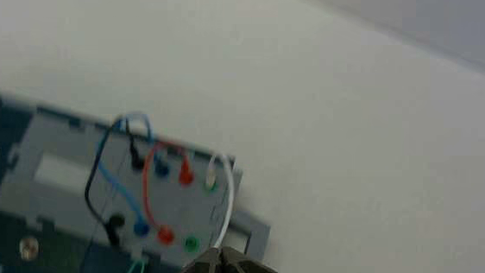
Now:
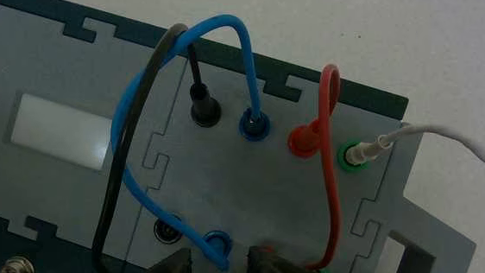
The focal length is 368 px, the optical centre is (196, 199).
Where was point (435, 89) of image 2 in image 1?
[274, 166]
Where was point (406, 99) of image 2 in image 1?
[234, 157]
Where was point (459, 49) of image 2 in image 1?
[285, 146]
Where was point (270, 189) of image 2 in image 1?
[169, 201]
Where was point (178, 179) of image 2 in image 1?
[122, 196]
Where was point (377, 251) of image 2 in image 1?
[223, 231]
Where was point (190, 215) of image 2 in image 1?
[128, 214]
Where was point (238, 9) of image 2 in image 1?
[165, 122]
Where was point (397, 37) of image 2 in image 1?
[252, 139]
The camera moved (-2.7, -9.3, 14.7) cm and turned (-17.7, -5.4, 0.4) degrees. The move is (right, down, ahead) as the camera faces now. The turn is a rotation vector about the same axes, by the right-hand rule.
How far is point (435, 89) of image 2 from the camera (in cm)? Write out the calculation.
Same point in image 1: (274, 166)
Lens distortion: small
Without the rotation = (274, 166) rotated by (17.7, 5.4, -0.4) degrees = (319, 41)
Parallax in x = 319 − 435 = -116 px
Pixels from centre = 319 − 196 = 123 px
Depth = (focal length × move right − pixels from centre × move ahead) / parallax = (368 × (-2.7) − 123 × 14.7) / (-116) = (-993.6 − 1808.1) / (-116) = -2801.7 / (-116) = 24.2 cm
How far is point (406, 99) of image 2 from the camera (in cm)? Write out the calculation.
Same point in image 1: (234, 157)
Lens distortion: small
Without the rotation = (234, 157) rotated by (17.7, 5.4, -0.4) degrees = (274, 31)
Parallax in x = 274 − 406 = -132 px
Pixels from centre = 274 − 196 = 78 px
Depth = (focal length × move right − pixels from centre × move ahead) / parallax = (368 × (-2.7) − 78 × 14.7) / (-132) = (-993.6 − 1146.6) / (-132) = -2140.2 / (-132) = 16.2 cm
